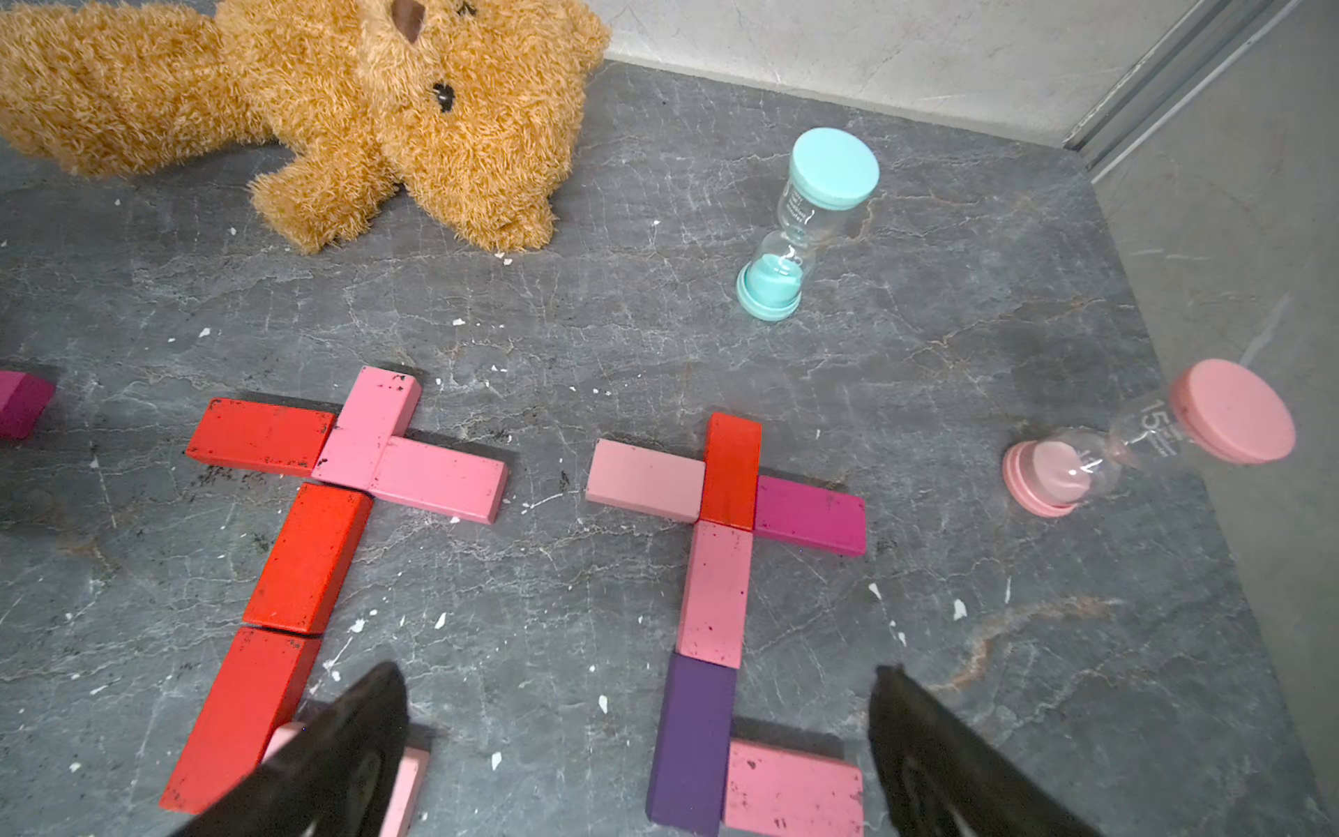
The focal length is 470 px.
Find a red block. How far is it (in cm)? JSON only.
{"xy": [300, 582], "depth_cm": 21.1}
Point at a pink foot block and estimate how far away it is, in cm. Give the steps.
Position in the image: (644, 480)
Edges: (590, 468), (701, 494)
Size in the image = √((701 - 590)² + (494 - 468)²) = 114 px
Real size ≈ 6.0 cm
Depth = focal length · real size / size in the image = 470 · 6.0 / 114 = 24.7 cm
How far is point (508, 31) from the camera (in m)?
0.243
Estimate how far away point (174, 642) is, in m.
0.210
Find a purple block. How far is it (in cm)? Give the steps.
Position in the image: (685, 794)
Edges: (656, 739), (728, 750)
Size in the image = √((728 - 656)² + (750 - 739)²) = 73 px
Real size ≈ 3.2 cm
Depth = focal length · real size / size in the image = 470 · 3.2 / 73 = 20.6 cm
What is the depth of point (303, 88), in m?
0.264
